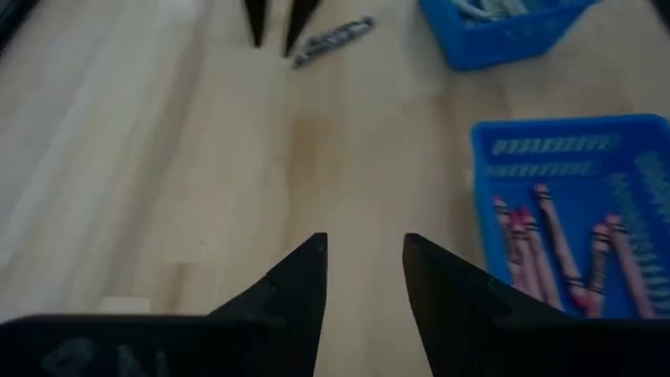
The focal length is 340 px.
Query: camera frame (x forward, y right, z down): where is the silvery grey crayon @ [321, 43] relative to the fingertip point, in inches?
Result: [9.3, -1.0, -6.7]
